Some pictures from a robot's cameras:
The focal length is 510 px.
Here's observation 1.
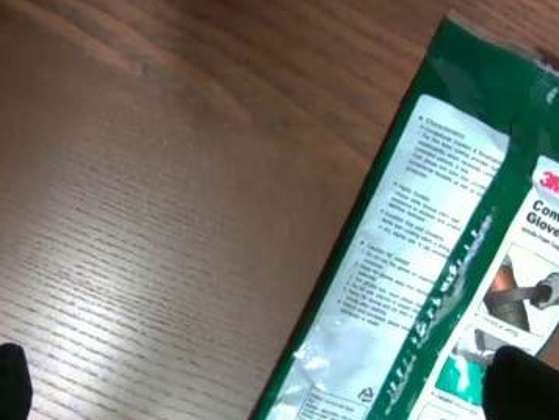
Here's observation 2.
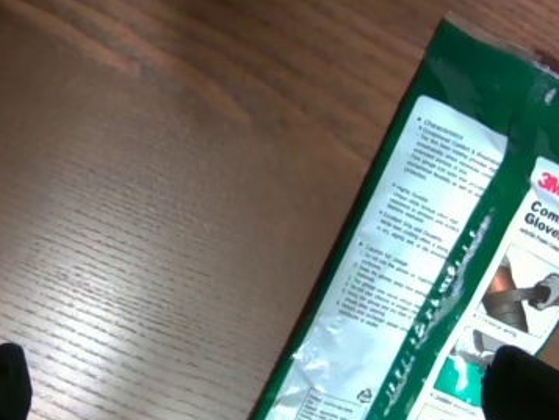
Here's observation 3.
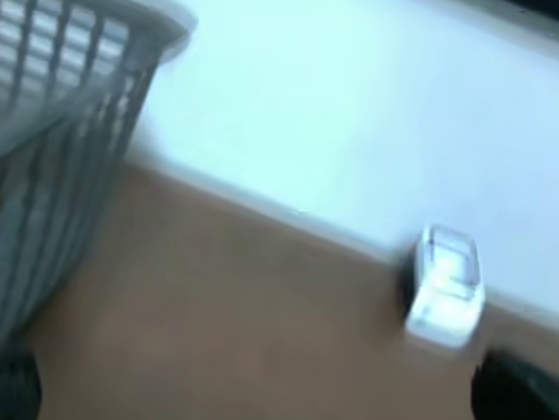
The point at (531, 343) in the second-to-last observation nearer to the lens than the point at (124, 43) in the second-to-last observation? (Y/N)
N
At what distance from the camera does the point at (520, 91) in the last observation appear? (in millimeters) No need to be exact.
approx. 660 mm
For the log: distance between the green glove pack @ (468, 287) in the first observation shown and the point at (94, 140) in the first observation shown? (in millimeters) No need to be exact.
approx. 200 mm
